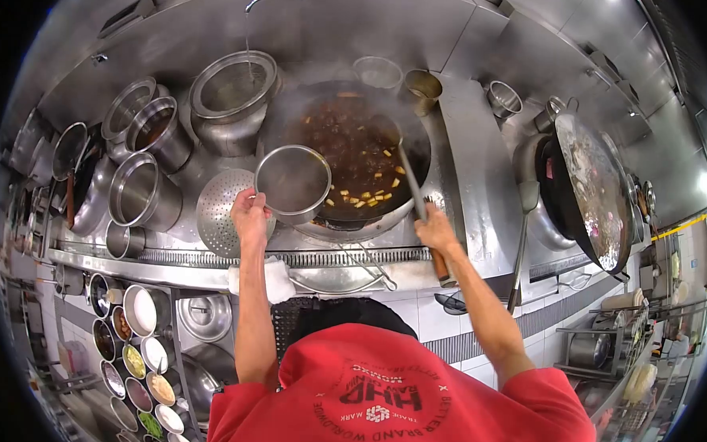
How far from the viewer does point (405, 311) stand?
139.5cm

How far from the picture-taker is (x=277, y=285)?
1.854 ft

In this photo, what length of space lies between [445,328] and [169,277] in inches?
59.87

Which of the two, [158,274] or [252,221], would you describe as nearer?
[252,221]

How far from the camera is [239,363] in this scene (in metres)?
0.332

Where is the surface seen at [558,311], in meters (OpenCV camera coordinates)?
(1.834, 0.831, 1.496)

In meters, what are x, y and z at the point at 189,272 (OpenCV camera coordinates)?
(-0.490, 0.155, 0.597)

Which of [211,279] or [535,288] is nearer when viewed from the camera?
[211,279]

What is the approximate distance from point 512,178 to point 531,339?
5.007ft

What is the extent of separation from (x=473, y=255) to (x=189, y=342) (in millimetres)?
1442

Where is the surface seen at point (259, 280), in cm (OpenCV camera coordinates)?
(-16.5, 10.5, 39.8)

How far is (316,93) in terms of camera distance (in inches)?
27.37

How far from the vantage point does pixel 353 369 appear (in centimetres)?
27.5

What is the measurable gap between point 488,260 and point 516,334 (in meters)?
0.446

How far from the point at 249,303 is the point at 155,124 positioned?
776mm

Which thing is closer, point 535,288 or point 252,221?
point 252,221

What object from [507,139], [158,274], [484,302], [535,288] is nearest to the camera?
[484,302]

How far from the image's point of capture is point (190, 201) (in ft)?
2.404

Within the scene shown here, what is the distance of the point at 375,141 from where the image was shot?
0.685 meters

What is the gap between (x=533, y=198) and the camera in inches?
29.16

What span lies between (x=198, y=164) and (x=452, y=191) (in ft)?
3.031

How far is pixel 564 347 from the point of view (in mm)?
1374

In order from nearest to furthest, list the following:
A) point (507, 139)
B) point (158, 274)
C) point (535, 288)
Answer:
1. point (158, 274)
2. point (535, 288)
3. point (507, 139)
